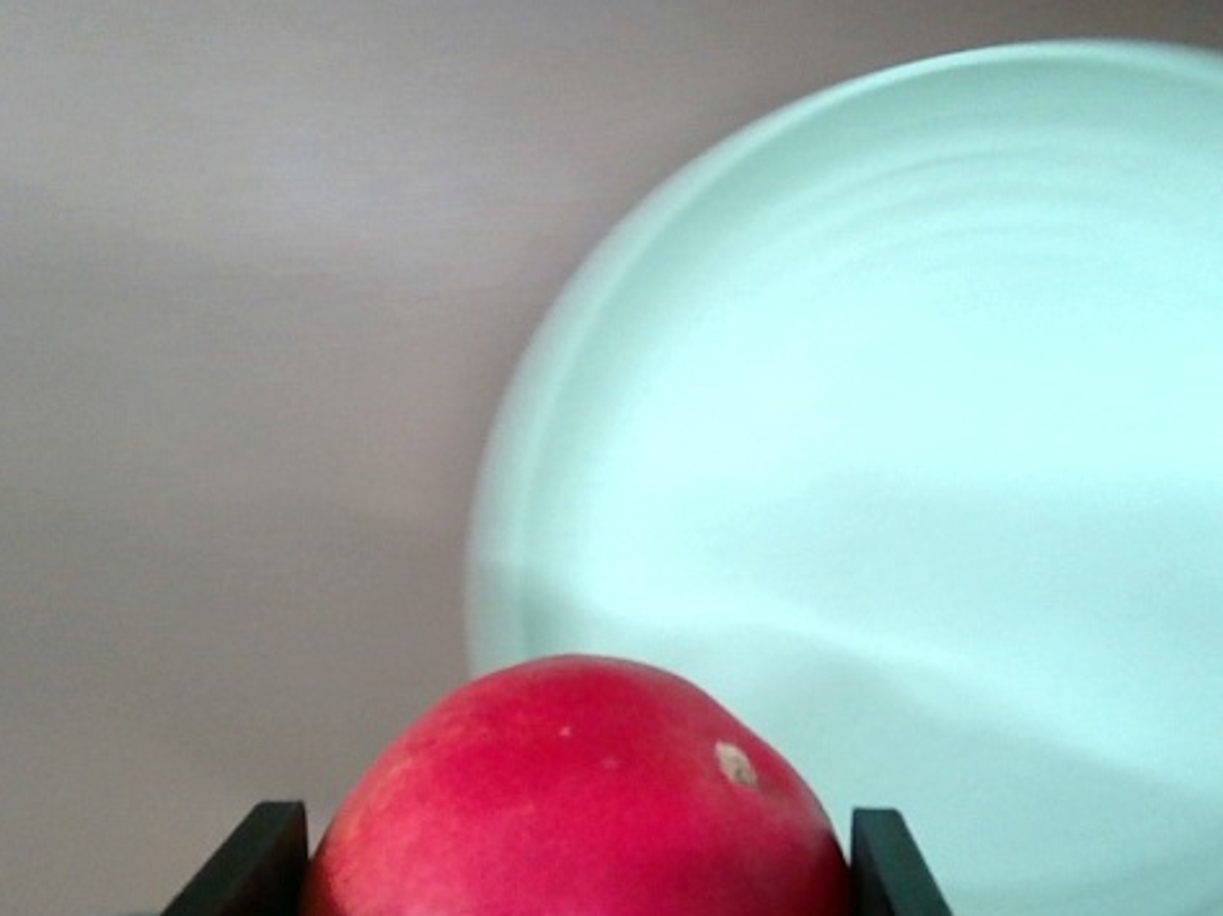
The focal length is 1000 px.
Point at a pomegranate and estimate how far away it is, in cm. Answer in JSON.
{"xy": [572, 886], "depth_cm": 12.1}
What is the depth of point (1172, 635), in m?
0.220
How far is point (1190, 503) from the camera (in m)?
0.218
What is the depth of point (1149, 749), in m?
0.222
